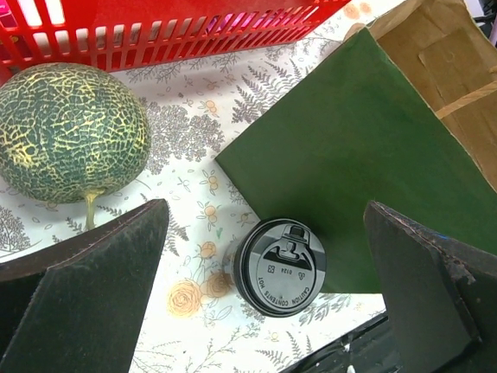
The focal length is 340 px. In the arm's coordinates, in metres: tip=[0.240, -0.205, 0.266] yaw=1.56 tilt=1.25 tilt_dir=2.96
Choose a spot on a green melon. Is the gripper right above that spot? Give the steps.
Green melon: at (75, 143)
Spot straight below the gripper: (158, 251)
Offset right in the image ≈ -0.087 m
Offset up in the image ≈ 0.062 m
Image right, in the arm's axes = (cos(yaw), sin(yaw)) = (cos(1.56), sin(1.56)) = (0.011, 1.000)
Image up, in the arm's axes = (-sin(yaw), cos(yaw)) = (-1.000, 0.011)
Move = offset right × image right + offset up × image up = -0.087 × (0.011, 1.000) + 0.062 × (-1.000, 0.011) = (-0.063, -0.086) m
Target = tip + move = (0.240, -0.205) + (-0.063, -0.086) = (0.177, -0.291) m
Length of the move = √((-0.063)² + (-0.086)²) = 0.107 m
Lined up (within 0.02 m)? 0.107 ≥ 0.02, so no
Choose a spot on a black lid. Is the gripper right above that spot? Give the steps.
Black lid: at (281, 260)
Spot straight below the gripper: (158, 251)
Offset right in the image ≈ 0.089 m
Offset up in the image ≈ -0.010 m
Image right, in the arm's axes = (cos(yaw), sin(yaw)) = (cos(1.56), sin(1.56)) = (0.011, 1.000)
Image up, in the arm's axes = (-sin(yaw), cos(yaw)) = (-1.000, 0.011)
Move = offset right × image right + offset up × image up = 0.089 × (0.011, 1.000) + (-0.010) × (-1.000, 0.011) = (0.011, 0.089) m
Target = tip + move = (0.240, -0.205) + (0.011, 0.089) = (0.251, -0.116) m
Length of the move = √(0.011² + 0.089²) = 0.090 m
Lined up (within 0.02 m)? 0.090 ≥ 0.02, so no
